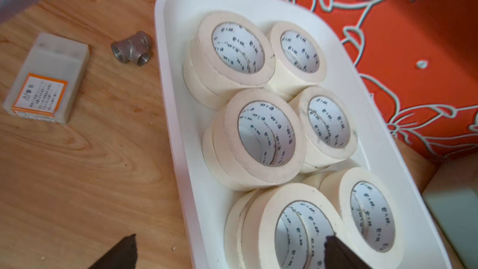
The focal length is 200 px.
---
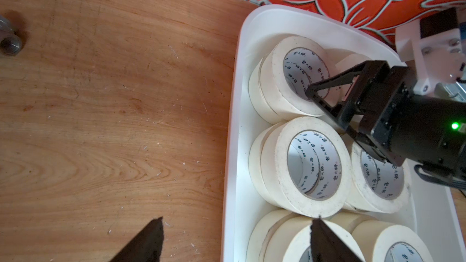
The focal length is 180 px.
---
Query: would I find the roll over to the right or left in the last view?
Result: right
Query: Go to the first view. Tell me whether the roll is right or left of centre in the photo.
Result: right
